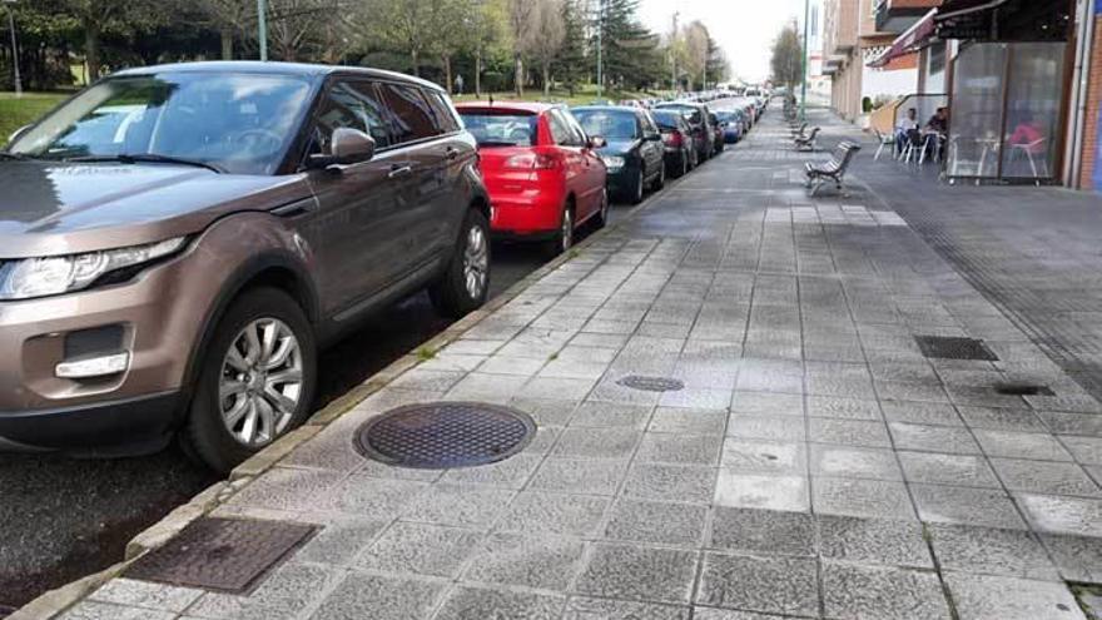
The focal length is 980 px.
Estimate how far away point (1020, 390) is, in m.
5.398
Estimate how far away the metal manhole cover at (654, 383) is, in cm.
536.7
